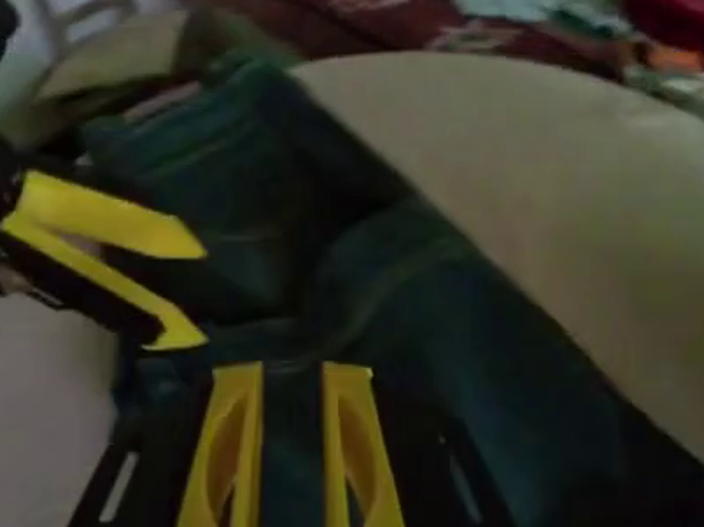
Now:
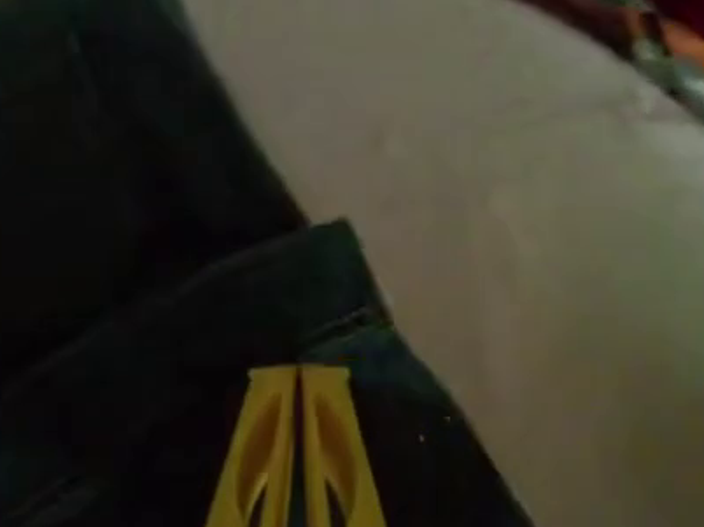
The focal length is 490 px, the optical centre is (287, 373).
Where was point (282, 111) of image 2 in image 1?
[377, 148]
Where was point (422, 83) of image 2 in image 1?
[462, 121]
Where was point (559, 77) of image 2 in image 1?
[559, 102]
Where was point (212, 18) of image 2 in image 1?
[324, 104]
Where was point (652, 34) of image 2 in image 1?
[639, 57]
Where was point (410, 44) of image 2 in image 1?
[452, 101]
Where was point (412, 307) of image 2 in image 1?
[470, 235]
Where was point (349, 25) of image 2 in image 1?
[410, 96]
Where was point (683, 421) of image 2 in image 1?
[684, 288]
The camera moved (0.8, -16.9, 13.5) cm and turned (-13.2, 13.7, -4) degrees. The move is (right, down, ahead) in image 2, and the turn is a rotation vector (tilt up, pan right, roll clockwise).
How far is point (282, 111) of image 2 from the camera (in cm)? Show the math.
Same point in image 1: (377, 148)
Lens distortion: too large to triangulate
Depth by eye ≈ 28.6 cm
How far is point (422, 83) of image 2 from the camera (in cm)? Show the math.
Same point in image 1: (462, 121)
Lens distortion: too large to triangulate
Depth by eye ≈ 30.8 cm
